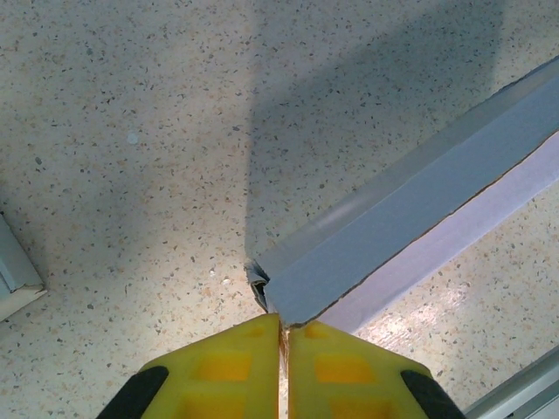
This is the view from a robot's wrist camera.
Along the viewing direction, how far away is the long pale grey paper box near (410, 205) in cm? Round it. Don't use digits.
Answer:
Ten centimetres
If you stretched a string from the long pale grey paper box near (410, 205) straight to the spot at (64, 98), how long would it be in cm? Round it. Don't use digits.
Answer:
Twenty-five centimetres
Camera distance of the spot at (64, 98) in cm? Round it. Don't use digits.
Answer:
Twenty-four centimetres
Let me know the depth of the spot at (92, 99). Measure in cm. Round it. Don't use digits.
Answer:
Twenty-four centimetres
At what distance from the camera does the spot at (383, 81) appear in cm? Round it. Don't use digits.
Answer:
Twenty-six centimetres
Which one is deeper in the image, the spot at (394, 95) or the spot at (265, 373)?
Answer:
The spot at (394, 95)
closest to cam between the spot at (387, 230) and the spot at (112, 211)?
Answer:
The spot at (387, 230)
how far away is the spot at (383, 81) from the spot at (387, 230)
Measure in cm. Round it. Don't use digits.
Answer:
Twenty centimetres
